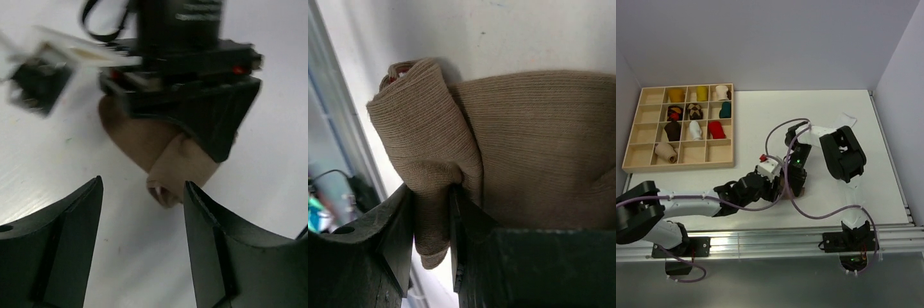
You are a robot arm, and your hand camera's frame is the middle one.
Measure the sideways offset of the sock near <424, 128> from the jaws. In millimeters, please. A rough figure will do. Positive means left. 2
